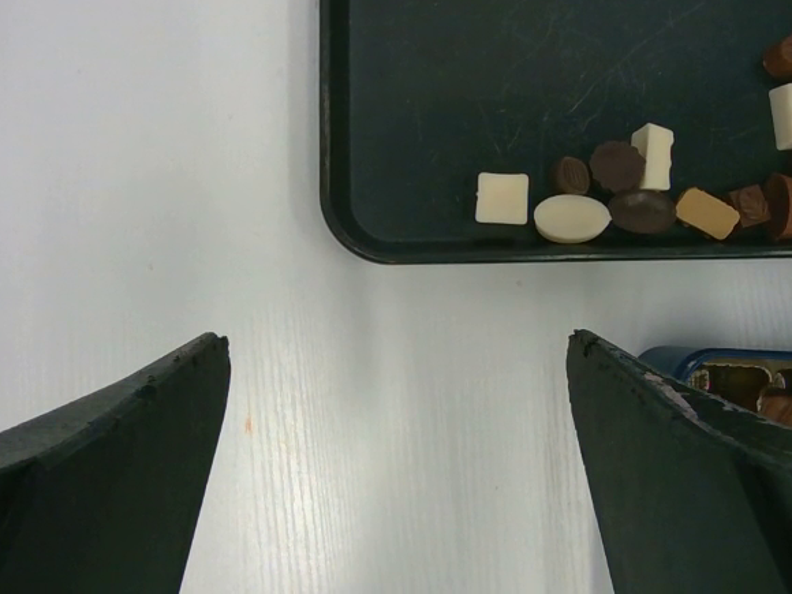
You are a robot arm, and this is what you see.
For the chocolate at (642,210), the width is two centimetres.
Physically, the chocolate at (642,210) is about three centimetres in length.
